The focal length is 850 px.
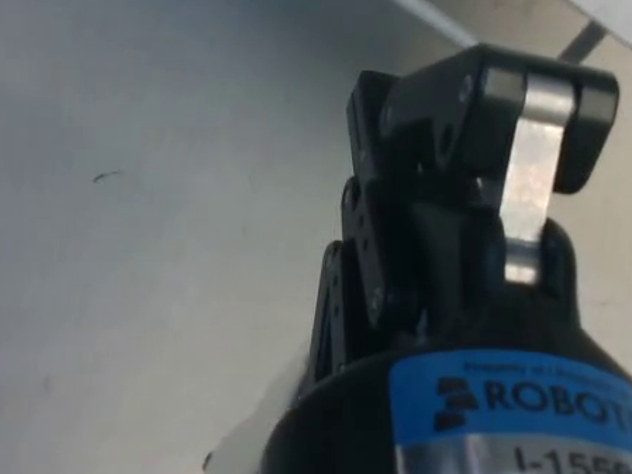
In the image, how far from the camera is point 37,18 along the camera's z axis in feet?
1.43

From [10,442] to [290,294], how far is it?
0.19m

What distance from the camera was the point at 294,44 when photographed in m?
0.46

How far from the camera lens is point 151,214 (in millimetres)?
471

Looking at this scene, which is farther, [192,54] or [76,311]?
[76,311]

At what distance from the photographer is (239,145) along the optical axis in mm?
467

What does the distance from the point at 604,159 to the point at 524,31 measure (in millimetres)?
90

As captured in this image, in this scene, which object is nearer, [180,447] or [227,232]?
[227,232]

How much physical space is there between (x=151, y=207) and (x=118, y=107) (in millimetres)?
57

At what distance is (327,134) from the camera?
1.547ft

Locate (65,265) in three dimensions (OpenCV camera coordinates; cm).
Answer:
(-14.0, 1.6, 47.2)

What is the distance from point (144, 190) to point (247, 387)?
134mm

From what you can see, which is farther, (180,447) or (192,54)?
(180,447)

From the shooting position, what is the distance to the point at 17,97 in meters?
0.44

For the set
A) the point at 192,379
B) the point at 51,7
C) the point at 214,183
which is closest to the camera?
the point at 51,7

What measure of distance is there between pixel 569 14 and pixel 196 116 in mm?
208

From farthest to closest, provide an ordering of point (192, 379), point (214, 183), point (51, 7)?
point (192, 379) > point (214, 183) > point (51, 7)

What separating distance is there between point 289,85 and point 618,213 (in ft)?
0.68

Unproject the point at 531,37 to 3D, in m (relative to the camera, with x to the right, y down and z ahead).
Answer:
(0.116, -0.108, 0.471)

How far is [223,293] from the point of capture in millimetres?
490

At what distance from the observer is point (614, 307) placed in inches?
20.66

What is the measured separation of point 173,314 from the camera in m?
0.49

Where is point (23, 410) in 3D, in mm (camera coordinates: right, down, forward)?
(-170, 101, 493)
